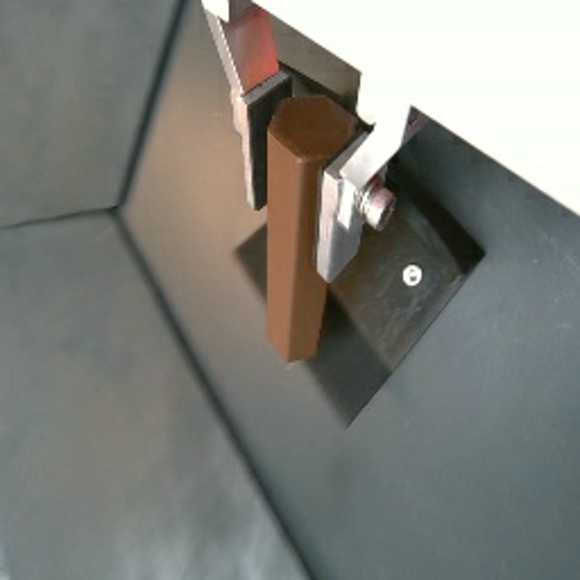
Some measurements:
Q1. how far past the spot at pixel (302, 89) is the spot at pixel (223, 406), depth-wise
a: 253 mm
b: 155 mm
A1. b: 155 mm

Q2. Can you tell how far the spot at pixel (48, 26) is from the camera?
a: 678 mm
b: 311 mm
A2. b: 311 mm

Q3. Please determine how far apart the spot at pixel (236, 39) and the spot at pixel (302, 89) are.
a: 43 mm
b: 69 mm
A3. b: 69 mm

